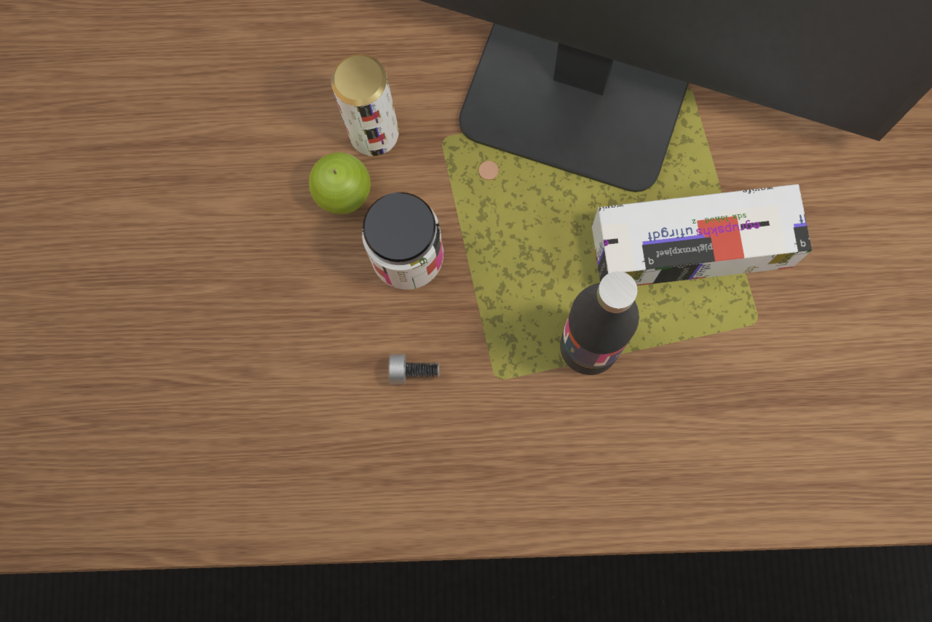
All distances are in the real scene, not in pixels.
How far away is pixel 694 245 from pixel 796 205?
108 mm

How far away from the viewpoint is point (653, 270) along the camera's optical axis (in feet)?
3.173

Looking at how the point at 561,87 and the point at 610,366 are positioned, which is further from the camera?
the point at 561,87

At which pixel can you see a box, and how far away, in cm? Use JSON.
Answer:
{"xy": [703, 235], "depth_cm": 96.6}

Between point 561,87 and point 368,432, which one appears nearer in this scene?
point 368,432

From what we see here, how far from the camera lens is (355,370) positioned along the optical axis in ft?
3.312

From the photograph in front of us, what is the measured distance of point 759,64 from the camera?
0.879 m

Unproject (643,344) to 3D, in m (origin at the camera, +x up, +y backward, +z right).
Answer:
(-0.034, -1.008, 0.179)

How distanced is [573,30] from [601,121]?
0.469ft

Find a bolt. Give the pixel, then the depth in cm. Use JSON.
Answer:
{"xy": [408, 369], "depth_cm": 98.8}

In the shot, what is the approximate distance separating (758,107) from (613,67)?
0.160 metres

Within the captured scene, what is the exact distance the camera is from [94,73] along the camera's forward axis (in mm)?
1091

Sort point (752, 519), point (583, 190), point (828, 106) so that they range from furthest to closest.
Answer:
point (583, 190) > point (752, 519) > point (828, 106)

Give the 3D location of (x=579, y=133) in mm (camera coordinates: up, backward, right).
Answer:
(187, -1050, 119)

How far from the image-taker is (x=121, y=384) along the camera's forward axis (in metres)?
1.012

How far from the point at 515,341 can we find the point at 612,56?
11.61 inches

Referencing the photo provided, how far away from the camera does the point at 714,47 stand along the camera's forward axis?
0.878 m

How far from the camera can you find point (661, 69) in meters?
0.946

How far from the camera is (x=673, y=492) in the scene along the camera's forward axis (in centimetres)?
97.5
